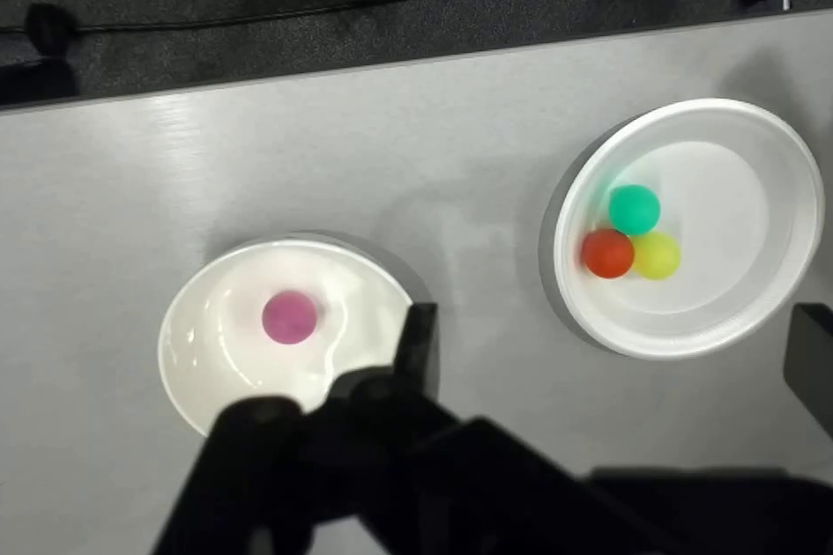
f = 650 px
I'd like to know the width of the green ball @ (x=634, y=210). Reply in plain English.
4.0 cm or so.

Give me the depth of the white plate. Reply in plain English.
The camera is 53.6 cm from the white plate.

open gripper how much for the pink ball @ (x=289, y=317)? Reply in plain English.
4.0 cm wide.

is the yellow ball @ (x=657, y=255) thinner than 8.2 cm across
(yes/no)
Yes

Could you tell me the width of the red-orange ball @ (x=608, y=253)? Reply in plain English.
Roughly 4.2 cm.

